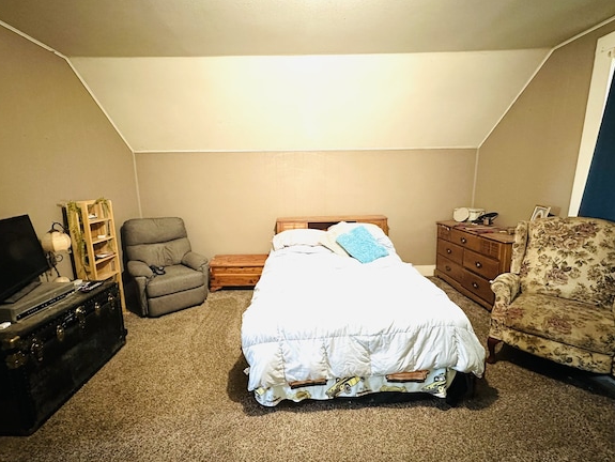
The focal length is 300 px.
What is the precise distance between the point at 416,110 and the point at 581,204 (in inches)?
69.0

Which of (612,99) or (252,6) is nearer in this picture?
(252,6)

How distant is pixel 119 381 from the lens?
2.00m

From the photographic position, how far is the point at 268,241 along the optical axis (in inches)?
157

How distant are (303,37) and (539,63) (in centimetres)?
232

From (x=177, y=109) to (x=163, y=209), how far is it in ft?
4.20

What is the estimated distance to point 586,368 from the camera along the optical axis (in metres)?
1.86

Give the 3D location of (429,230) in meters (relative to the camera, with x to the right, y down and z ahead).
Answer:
(1.62, 0.00, 4.07)

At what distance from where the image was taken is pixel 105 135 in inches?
123

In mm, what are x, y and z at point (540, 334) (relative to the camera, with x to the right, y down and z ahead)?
(1491, 665, 1980)

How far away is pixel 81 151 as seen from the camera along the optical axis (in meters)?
2.78

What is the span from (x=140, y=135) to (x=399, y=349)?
3519 mm

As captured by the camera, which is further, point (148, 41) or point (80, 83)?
point (80, 83)

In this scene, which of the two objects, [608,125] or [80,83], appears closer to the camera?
[608,125]

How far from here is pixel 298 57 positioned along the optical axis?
281 cm

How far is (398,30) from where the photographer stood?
236cm

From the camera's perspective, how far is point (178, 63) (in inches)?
109

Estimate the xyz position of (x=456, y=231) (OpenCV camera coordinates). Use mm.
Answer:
(1715, 10, 3544)

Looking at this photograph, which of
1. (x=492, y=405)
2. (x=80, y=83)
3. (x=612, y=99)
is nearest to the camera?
(x=492, y=405)

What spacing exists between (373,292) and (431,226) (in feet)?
7.95

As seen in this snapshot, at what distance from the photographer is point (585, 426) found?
1678 millimetres

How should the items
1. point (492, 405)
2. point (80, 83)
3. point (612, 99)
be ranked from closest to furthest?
1. point (492, 405)
2. point (612, 99)
3. point (80, 83)

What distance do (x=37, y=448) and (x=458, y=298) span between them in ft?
11.8
